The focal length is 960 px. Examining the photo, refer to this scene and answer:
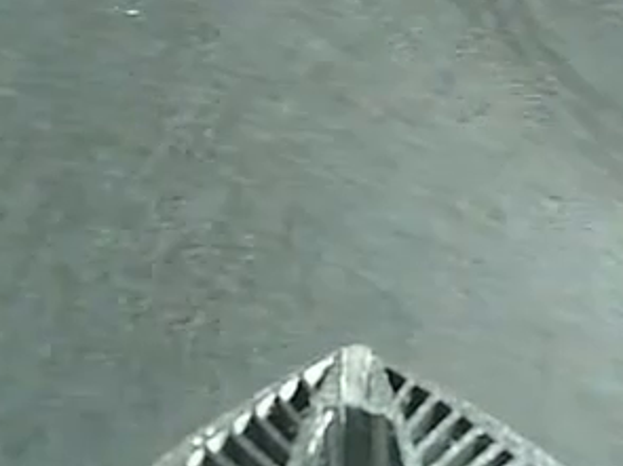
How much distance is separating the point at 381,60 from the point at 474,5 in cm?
2.8

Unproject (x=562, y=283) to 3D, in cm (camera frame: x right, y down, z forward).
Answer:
(5.0, 1.0, 18.8)

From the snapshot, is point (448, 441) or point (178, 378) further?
point (178, 378)

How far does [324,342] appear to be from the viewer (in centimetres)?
17.9

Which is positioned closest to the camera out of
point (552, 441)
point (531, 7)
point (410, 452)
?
point (410, 452)

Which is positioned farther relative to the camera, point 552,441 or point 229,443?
point 552,441

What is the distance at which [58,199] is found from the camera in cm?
18.8

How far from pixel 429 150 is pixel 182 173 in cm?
5.0

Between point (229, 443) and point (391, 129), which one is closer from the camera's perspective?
point (229, 443)

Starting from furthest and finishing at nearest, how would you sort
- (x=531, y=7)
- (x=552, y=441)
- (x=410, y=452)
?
(x=531, y=7)
(x=552, y=441)
(x=410, y=452)

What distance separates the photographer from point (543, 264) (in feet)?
0.620

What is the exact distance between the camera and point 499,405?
17.6 centimetres

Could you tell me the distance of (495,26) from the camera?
0.215m

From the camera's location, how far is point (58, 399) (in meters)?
0.171

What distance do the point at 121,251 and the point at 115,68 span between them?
41 mm

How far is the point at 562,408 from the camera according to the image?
17.6cm

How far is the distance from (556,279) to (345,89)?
0.196 ft

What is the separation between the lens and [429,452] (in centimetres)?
10.3

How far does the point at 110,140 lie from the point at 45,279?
3.1 centimetres

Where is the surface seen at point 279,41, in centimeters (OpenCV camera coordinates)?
(-0.7, -4.1, 20.8)

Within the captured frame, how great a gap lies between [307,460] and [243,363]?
7.3 centimetres

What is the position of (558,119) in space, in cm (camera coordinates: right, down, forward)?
(5.4, -2.5, 20.5)

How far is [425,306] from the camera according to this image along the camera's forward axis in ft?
0.600
